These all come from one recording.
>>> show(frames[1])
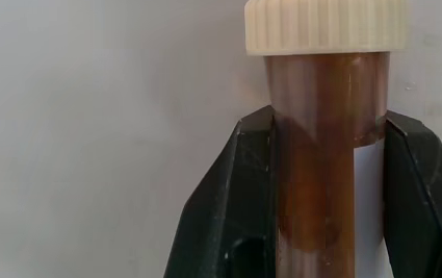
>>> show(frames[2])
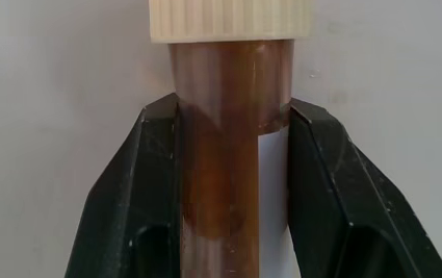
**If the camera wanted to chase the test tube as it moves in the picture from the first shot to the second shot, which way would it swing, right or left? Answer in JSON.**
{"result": "left"}

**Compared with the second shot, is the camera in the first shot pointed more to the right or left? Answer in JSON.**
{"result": "left"}

